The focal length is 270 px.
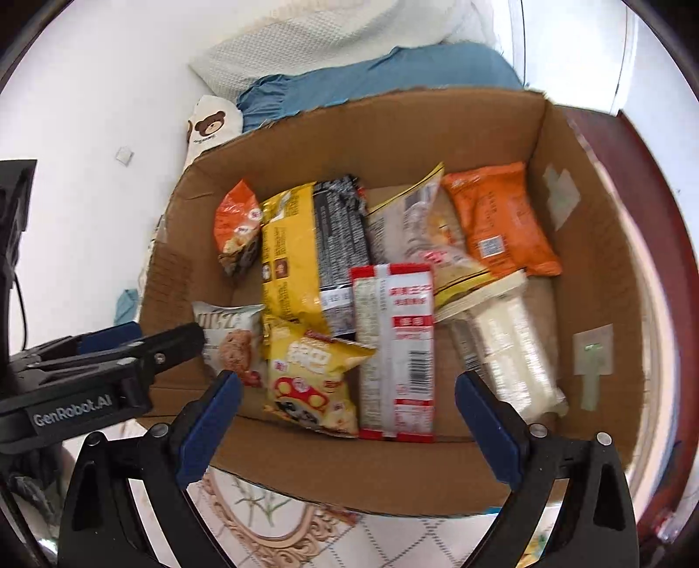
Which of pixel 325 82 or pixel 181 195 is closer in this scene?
pixel 181 195

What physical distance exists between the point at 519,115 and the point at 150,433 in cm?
28.0

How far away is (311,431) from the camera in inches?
8.16

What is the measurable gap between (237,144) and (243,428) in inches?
9.74

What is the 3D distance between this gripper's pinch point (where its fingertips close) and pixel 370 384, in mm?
69

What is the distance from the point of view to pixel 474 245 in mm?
196

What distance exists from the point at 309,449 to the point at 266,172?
0.24 m

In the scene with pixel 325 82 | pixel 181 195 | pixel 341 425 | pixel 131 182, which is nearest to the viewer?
pixel 341 425

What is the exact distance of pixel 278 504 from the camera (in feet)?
0.72

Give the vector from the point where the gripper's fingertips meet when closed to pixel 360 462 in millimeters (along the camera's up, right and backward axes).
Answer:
(-67, 7, -15)

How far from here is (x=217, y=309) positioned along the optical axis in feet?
0.73

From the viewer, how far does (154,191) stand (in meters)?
0.90

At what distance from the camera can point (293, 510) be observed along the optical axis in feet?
0.69

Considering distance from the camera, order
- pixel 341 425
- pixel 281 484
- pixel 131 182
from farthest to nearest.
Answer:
pixel 131 182 → pixel 341 425 → pixel 281 484

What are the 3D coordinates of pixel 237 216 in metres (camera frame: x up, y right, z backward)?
(0.075, -0.103, -0.230)

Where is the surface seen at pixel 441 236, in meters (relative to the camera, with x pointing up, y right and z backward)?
(0.044, 0.070, -0.191)

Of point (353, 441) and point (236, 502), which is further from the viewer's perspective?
point (236, 502)

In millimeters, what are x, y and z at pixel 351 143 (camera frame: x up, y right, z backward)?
(127, 3, -201)

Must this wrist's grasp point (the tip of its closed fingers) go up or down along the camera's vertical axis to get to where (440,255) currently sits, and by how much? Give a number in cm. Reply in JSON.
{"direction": "up", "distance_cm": 6.3}

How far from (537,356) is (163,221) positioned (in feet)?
1.06

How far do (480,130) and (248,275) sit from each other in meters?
0.26

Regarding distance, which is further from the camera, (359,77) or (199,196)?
(359,77)

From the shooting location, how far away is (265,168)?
22.9 cm

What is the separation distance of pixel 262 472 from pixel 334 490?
0.04 meters

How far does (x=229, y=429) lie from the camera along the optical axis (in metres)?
0.19

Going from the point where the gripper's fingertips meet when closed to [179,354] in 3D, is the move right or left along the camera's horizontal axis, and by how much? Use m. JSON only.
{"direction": "left", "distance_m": 0.082}

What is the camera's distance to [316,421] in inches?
7.19
